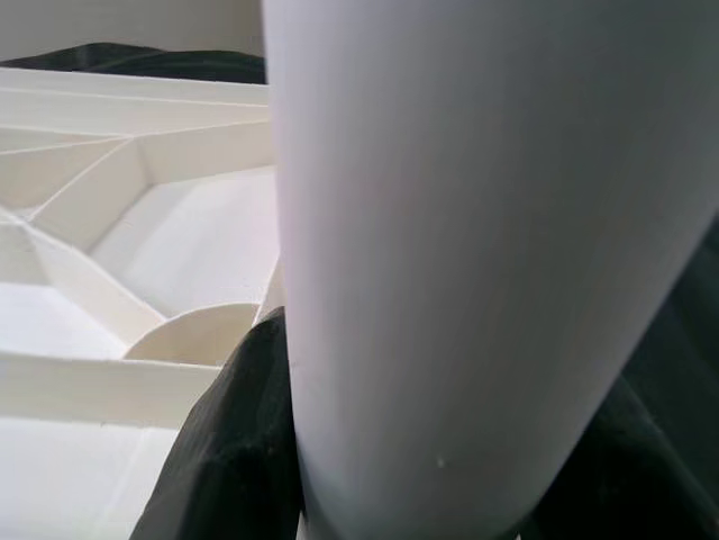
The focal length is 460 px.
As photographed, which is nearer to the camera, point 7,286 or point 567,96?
point 567,96

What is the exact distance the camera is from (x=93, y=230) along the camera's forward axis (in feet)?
0.797

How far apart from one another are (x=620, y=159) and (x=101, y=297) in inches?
8.07

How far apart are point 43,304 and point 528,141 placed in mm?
237

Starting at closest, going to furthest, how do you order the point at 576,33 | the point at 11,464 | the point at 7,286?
the point at 576,33 < the point at 11,464 < the point at 7,286

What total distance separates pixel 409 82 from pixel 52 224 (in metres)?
0.231

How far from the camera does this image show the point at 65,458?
0.506 feet

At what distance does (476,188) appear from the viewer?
0.137ft

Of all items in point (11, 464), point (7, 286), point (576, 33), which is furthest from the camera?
point (7, 286)

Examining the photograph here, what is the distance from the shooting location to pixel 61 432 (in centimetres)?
16.1

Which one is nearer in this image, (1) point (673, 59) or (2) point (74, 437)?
(1) point (673, 59)

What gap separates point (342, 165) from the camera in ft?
0.149

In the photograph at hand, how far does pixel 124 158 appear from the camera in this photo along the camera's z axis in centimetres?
26.8

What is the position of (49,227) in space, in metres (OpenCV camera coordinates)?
(-0.147, -0.019, 0.213)

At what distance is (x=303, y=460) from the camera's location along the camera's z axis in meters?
0.060

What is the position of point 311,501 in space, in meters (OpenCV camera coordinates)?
(-0.007, 0.033, 0.063)

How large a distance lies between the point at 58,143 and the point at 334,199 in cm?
29.8

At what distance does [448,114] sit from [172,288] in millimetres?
210

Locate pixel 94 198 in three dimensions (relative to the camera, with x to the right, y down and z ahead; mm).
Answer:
(-144, -38, 244)

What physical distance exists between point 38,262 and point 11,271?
1.6 cm

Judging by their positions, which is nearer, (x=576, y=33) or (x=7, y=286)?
(x=576, y=33)

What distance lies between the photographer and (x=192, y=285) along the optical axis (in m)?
0.225

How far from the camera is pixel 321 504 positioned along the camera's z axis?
0.203ft
